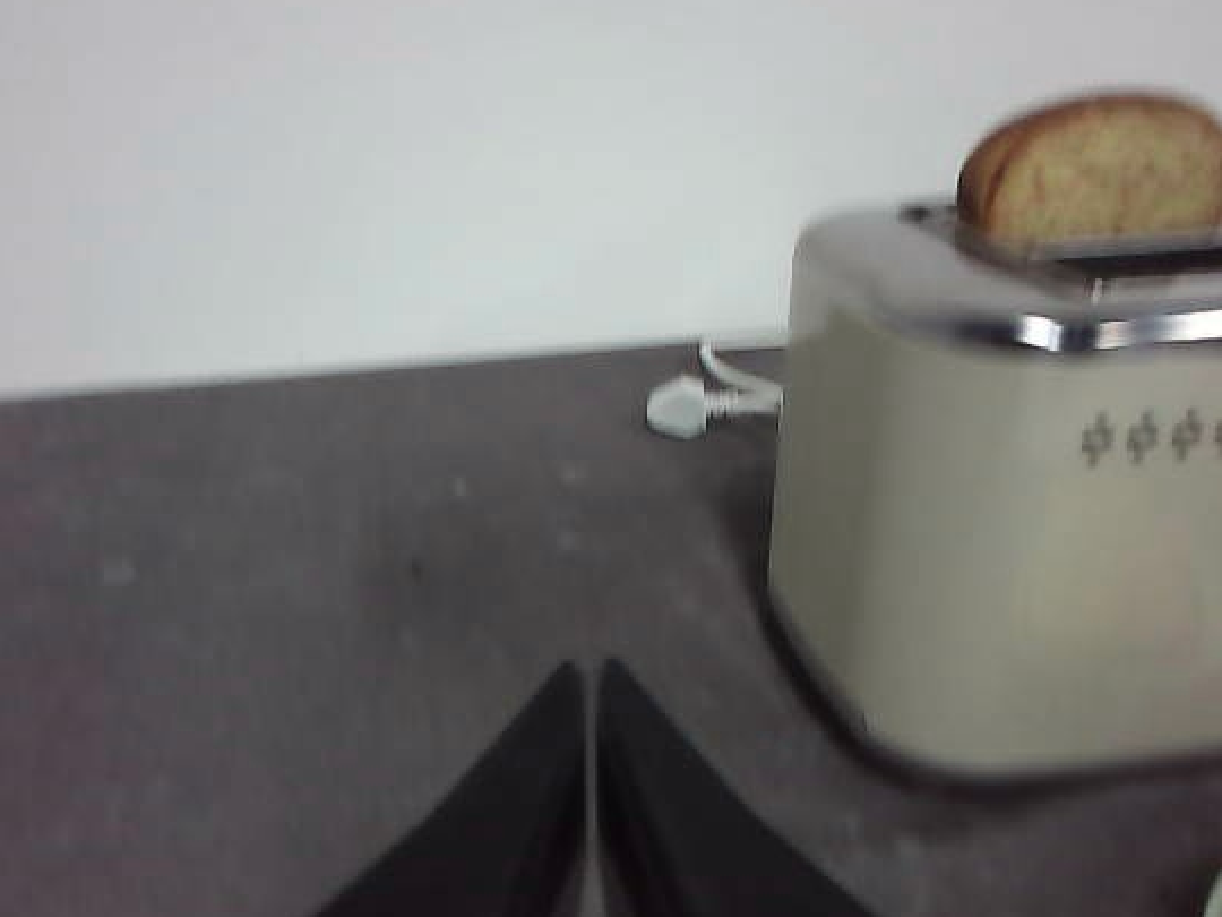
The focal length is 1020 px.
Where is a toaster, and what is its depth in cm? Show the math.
Position in the image: (1028, 580)
Edges: (1033, 241), (1033, 775)
Apparent span = 775 − 241 = 534 px
True span ≈ 18.0 cm
Depth = focal length × true span / apparent span = 1020 × 18.0 / 534 = 34.4 cm
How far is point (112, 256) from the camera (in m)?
0.691
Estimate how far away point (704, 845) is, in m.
0.081
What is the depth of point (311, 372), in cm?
74.8
